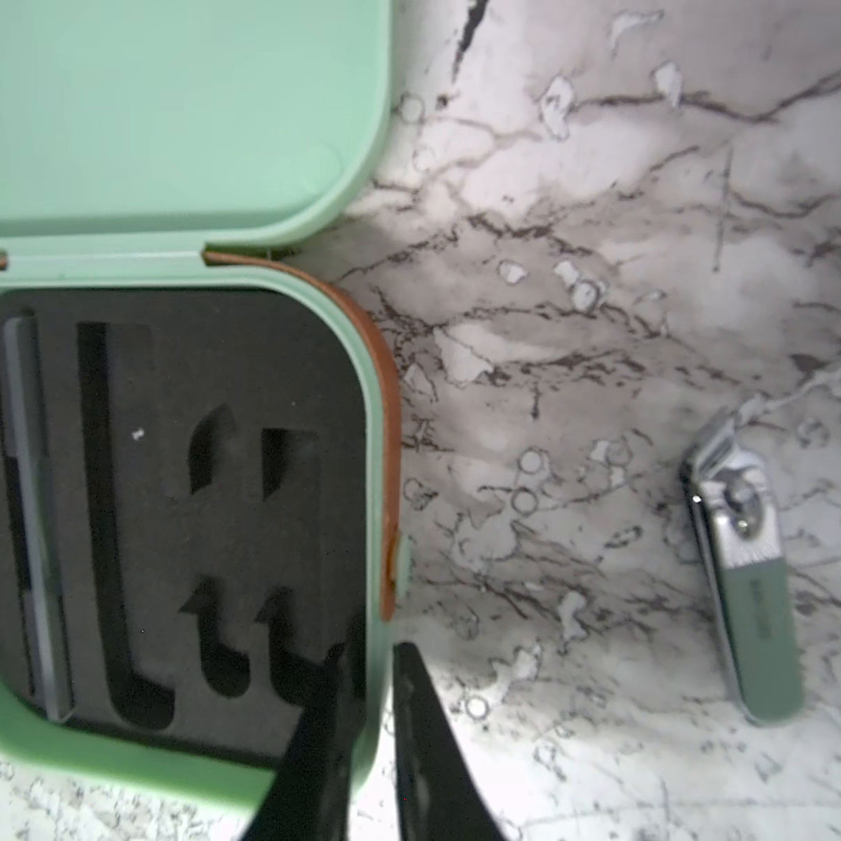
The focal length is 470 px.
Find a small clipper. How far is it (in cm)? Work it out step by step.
Location: (729, 495)
Edges: (712, 420), (782, 720)
Span in the image = sqrt((782 - 712)^2 + (720 - 420)^2) = 308 px
True span ≈ 5.7 cm
Depth = focal length * true span / span in the image = 470 * 5.7 / 308 = 8.7 cm
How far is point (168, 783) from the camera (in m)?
0.11
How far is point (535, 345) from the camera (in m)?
0.09
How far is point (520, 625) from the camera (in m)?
0.10
